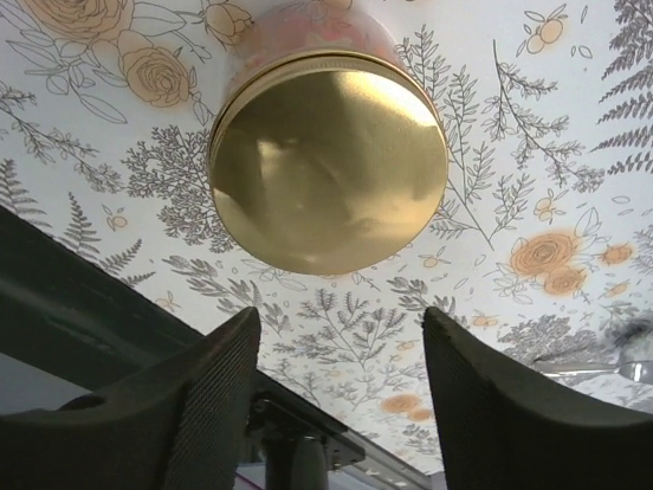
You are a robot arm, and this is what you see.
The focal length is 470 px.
Could you estimate how far point x=419, y=47 is from the camera, in inches? Number only.
7.9
Could you estimate how far point x=381, y=104 is from the camera, in inches? Number only.
5.5
Could you estimate how far point x=45, y=116 is from the camera, in inches? Number only.
8.3
Could you estimate how far point x=277, y=56 is from the camera, in inches? Number only.
5.7
Could you estimate how far point x=560, y=256 is from the camera, in inches? Number only.
12.1
